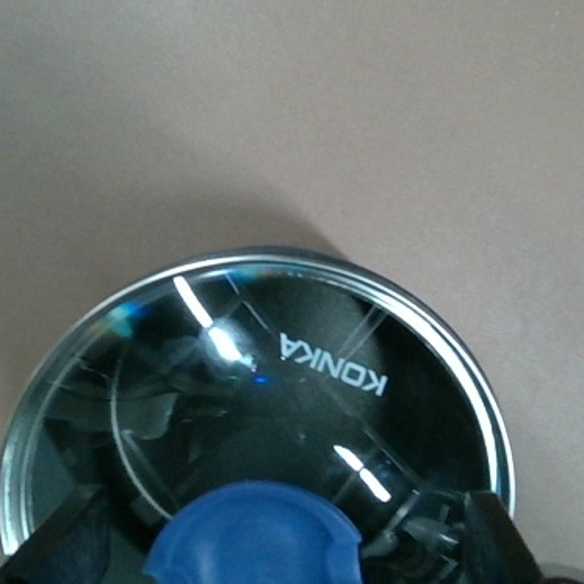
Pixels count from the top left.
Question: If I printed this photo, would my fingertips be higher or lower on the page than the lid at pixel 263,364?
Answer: lower

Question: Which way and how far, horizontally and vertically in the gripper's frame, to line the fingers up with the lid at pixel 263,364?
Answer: left 0.012 metres, then up 0.034 metres

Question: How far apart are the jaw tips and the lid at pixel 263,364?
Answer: 0.064 metres

